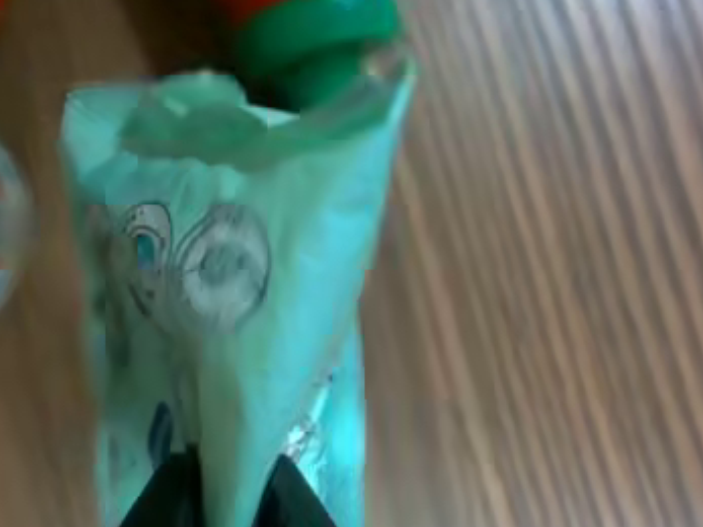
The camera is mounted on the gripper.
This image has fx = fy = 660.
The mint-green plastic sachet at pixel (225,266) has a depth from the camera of 6.7cm.
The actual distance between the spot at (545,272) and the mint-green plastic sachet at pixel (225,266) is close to 14.1cm.
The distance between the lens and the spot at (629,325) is 19.6cm.
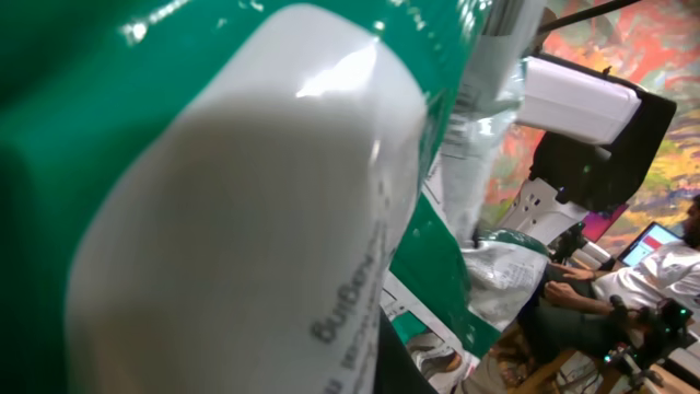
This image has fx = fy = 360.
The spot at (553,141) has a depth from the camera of 38.6cm.
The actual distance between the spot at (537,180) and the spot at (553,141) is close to 4.6cm.
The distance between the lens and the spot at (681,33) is 242.0cm.
